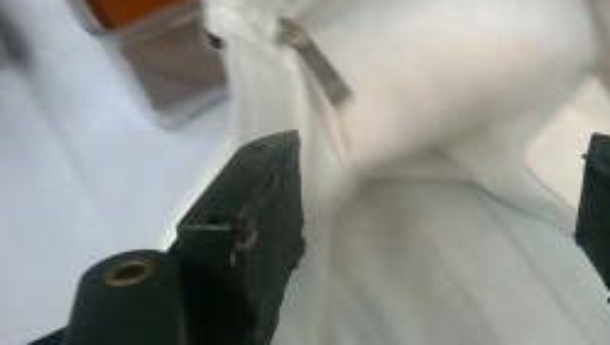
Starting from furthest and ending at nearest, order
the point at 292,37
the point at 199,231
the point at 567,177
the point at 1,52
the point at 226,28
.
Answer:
the point at 1,52 → the point at 567,177 → the point at 292,37 → the point at 226,28 → the point at 199,231

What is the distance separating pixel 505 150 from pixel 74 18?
22.0 cm

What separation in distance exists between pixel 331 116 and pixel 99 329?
13.3cm

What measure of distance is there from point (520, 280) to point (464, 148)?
6.5 cm

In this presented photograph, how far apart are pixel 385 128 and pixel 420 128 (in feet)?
0.043

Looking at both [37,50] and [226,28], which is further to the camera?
[37,50]

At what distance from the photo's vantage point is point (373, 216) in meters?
0.238

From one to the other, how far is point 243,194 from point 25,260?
193 mm

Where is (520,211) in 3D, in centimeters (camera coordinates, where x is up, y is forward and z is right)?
(-1.8, 23.7, 10.0)

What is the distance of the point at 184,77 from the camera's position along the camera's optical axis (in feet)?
0.808

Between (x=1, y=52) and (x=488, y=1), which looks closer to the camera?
(x=488, y=1)

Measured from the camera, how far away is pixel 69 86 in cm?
26.9

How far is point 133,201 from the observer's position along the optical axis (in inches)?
9.74

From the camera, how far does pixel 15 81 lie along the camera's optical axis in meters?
0.270

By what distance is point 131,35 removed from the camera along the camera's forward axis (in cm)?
19.9

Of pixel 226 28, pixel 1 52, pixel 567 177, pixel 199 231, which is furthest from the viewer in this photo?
pixel 1 52

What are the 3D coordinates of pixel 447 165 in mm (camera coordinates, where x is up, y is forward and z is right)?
(3, 231, 63)

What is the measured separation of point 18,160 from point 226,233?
0.711 feet

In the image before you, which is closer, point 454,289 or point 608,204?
point 608,204

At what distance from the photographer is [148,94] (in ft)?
0.803

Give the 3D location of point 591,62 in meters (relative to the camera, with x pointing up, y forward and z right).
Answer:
(0.045, 0.199, 0.116)

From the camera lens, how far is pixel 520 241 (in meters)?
0.233

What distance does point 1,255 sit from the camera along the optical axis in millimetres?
241
